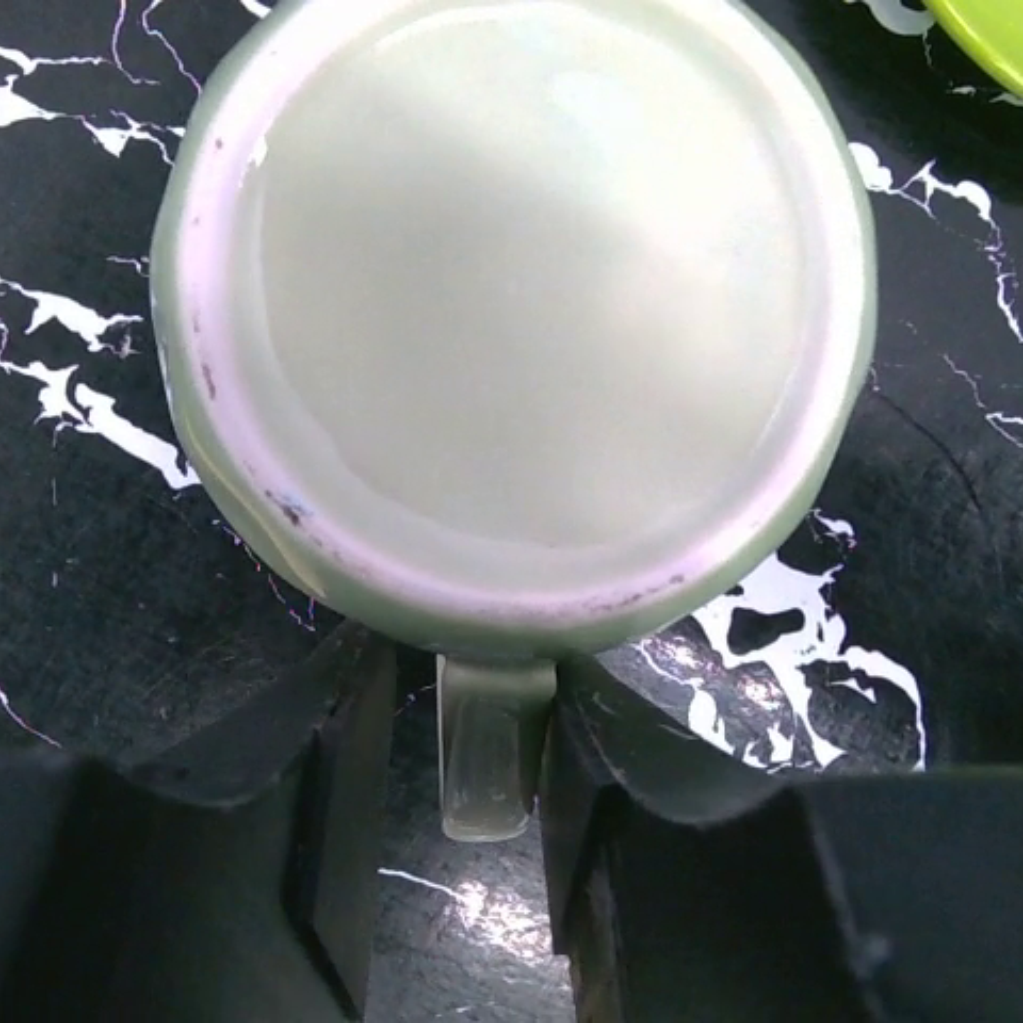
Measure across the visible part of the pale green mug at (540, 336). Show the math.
True size ≈ 7.7 cm
Edge pixels: (156, 336), (874, 336)
Apparent size = 874 - 156 = 718 px
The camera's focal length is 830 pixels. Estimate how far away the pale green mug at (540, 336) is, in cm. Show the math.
Depth = focal length · true size / apparent size = 830 · 7.7 / 718 = 8.9 cm
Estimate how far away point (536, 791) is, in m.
0.132
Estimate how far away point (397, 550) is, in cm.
8.8
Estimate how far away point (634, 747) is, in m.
0.085
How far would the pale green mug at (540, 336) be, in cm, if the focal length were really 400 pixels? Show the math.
Depth = focal length · true size / apparent size = 400 · 7.7 / 718 = 4.3 cm
